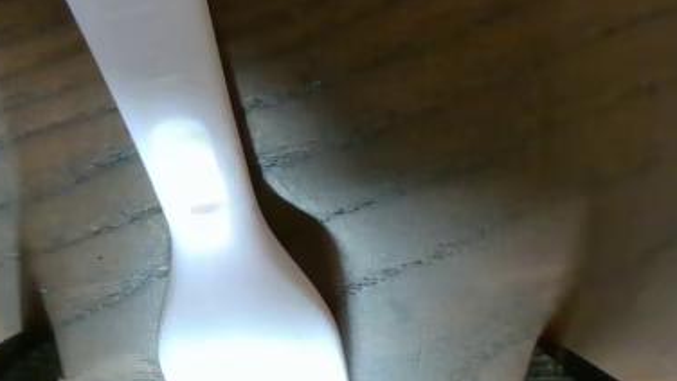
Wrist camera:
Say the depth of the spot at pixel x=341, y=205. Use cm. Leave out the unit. 7.9
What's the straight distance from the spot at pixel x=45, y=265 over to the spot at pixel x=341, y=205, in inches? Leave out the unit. 1.7
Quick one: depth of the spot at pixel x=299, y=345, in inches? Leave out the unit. 3.4
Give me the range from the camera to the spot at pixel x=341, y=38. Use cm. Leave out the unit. 6.7
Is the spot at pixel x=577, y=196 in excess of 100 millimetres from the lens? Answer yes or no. no
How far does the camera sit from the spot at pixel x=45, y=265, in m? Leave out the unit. 0.082
